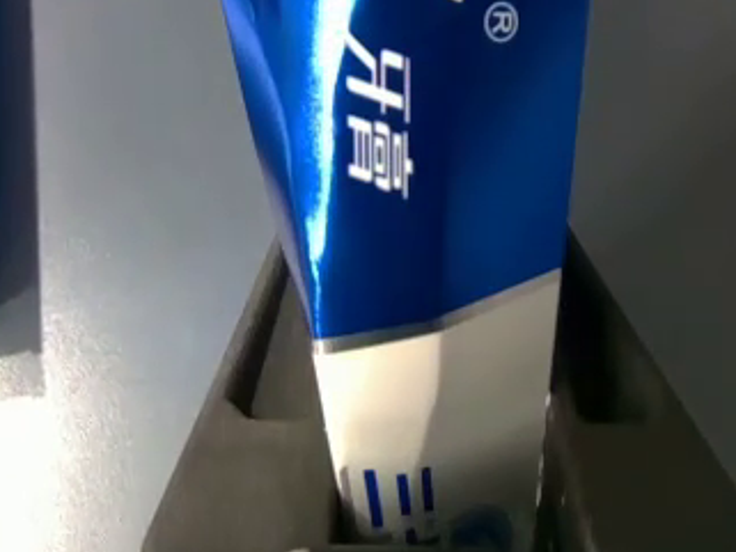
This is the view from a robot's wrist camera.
**What's the distance from my viewpoint to pixel x=189, y=287?
A. 0.384 metres
B. 0.082 metres
C. 0.177 metres**
C

**Distance from camera to pixel x=631, y=262: does it exceed 0.095 metres?
A. No
B. Yes**
B

**For this image, is pixel x=212, y=294 less than 0.43 metres away from the camera?
A. No
B. Yes**
B

**So how far is pixel x=24, y=140 from pixel x=212, y=294?
A. 0.060 metres
B. 0.036 metres**
A

**distance from camera to pixel x=209, y=108?
A. 0.093 metres
B. 0.192 metres**
B

